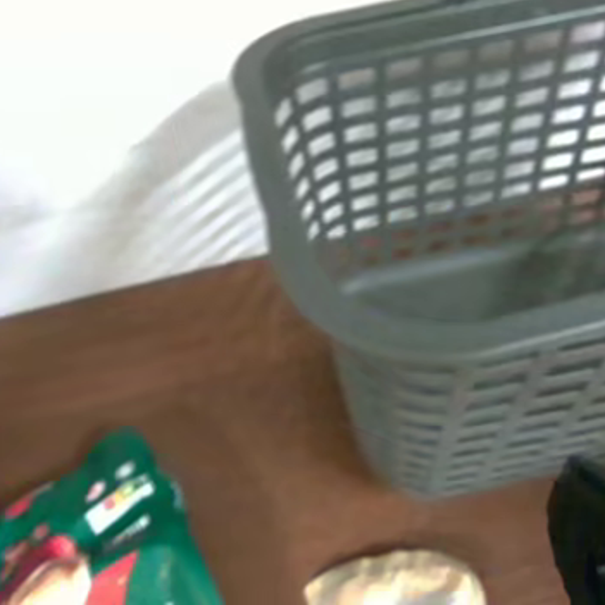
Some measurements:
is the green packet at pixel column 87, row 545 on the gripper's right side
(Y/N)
N

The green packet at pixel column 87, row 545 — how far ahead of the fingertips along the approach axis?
Roughly 19.7 centimetres ahead of the tips.

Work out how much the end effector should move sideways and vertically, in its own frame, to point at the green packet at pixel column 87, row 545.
It's 13.4 centimetres left and 25.0 centimetres down.

